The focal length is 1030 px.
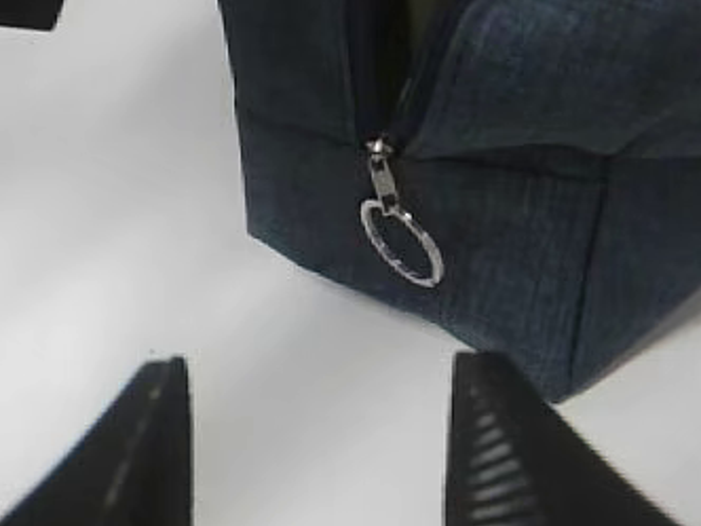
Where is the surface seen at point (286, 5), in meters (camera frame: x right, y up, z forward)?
(-0.015, 0.062, 0.245)

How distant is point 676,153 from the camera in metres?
0.241

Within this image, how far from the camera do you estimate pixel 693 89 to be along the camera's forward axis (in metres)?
0.204

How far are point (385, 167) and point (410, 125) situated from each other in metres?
0.043

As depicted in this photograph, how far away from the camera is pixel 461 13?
0.668ft

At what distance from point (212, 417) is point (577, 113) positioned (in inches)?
7.22

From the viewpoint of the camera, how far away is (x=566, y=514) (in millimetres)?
85

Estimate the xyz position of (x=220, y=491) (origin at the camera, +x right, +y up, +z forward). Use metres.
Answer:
(-0.041, -0.072, 0.331)

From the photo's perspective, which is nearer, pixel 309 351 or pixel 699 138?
pixel 699 138

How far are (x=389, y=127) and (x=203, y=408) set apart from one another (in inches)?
5.61

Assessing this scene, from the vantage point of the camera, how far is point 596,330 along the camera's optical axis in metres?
0.302

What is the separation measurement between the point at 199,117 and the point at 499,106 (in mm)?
237

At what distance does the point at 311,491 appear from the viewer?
0.324 m

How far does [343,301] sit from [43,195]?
5.68 inches

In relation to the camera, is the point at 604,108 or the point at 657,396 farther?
the point at 657,396

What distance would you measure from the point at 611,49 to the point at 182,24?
30.7cm

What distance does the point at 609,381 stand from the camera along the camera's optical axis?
325 mm

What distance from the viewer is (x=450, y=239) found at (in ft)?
0.951

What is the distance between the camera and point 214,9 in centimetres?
46.7

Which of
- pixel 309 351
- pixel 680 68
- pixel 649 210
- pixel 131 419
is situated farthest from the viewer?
pixel 309 351

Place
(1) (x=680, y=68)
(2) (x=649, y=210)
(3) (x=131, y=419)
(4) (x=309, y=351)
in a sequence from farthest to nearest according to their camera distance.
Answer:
(4) (x=309, y=351) > (2) (x=649, y=210) > (1) (x=680, y=68) > (3) (x=131, y=419)

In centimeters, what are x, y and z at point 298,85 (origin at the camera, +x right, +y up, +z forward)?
(-1.3, 4.6, 26.3)

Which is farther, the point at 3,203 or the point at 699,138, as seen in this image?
the point at 3,203
